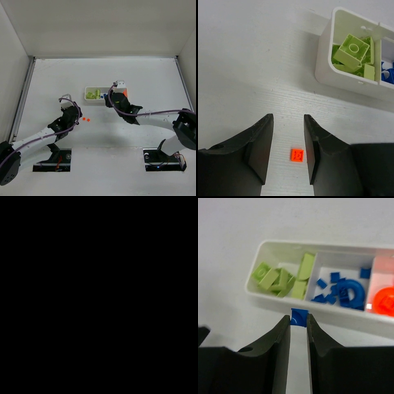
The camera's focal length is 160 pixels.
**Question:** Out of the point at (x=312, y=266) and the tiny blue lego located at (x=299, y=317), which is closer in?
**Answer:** The tiny blue lego located at (x=299, y=317)

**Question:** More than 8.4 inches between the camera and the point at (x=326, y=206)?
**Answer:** Yes

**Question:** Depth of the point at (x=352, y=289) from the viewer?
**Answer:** Approximately 9.6 inches

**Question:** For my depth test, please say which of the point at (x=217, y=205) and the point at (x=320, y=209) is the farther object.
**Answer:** The point at (x=217, y=205)

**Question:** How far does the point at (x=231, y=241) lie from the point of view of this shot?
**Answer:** Approximately 15.6 inches

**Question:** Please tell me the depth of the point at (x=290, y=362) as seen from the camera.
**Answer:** Approximately 10.3 inches

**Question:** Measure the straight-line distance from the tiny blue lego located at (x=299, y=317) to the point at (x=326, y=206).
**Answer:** Approximately 11.0 inches

